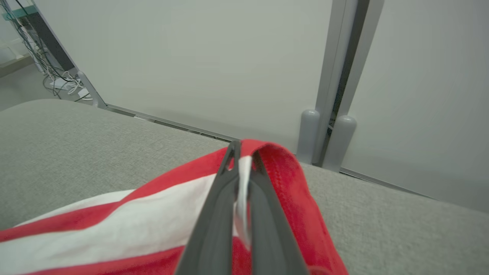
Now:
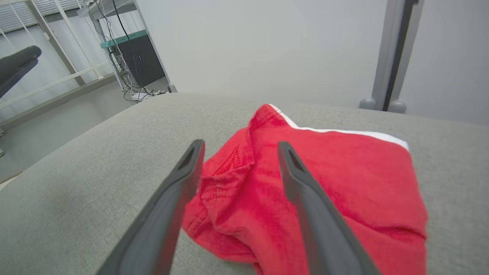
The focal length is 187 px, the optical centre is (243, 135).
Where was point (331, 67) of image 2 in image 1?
[263, 68]
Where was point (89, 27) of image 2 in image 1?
out of view
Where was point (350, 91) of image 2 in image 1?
[289, 100]
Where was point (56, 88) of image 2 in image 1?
out of view
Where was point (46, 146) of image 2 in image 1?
out of view
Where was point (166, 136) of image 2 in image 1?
out of view
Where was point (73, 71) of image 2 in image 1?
out of view
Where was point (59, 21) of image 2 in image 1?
out of view
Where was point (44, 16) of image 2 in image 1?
out of view
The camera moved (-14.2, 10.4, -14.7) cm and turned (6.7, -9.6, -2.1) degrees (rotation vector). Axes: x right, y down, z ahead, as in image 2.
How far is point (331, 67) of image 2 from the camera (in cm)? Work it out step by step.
Match in image 1: (263, 68)
Lens distortion: small
With the camera's turn undone = (263, 68) rotated by (-6.7, 9.6, 2.1) degrees = (296, 91)
Parallax in x = 296 - 331 = -35 px
Pixels from centre = 296 - 243 = 53 px
Depth = (focal length * move right - pixels from centre * move ahead) / parallax = (187 * (-14.2) - 53 * (-14.7)) / (-35) = (-2655.4 - (-779.1)) / (-35) = -1876.3 / (-35) = 53.6 cm
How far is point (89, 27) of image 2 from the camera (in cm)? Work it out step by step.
Match in image 1: out of view, so can't triangulate
Depth ≈ 208.1 cm
